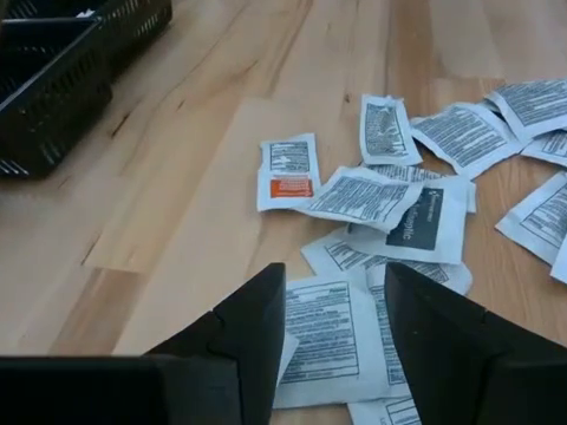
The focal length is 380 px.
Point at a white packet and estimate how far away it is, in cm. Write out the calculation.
Pixel: (388, 146)
Opposite edges: (359, 129), (409, 129)
Apparent size = 409 - 359 = 50 px
Physical size ≈ 2.8 cm
Depth = focal length · physical size / apparent size = 380 · 2.8 / 50 = 21.3 cm
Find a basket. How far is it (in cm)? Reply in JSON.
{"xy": [18, 123], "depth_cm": 19.4}
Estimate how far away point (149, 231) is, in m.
0.19
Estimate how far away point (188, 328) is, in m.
0.07
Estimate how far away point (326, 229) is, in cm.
18.0
